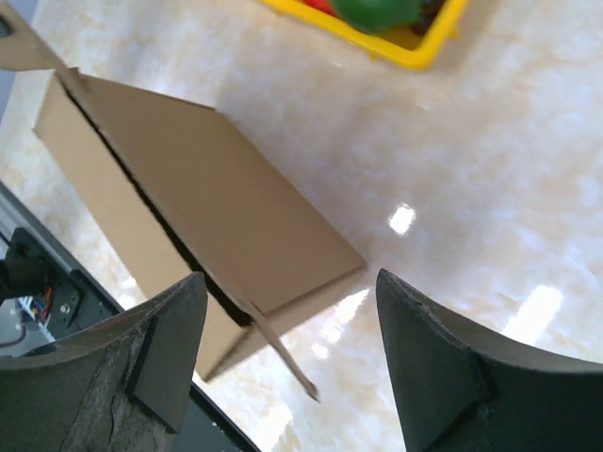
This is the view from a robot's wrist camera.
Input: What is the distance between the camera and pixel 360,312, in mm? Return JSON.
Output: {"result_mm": 376}
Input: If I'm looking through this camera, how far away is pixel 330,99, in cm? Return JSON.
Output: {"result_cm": 38.7}
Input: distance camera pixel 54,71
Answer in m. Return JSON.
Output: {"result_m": 0.266}
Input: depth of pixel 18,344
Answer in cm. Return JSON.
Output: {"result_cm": 63.7}
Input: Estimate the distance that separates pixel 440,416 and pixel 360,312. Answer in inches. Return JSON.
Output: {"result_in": 11.7}
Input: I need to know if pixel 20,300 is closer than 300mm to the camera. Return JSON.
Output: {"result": false}
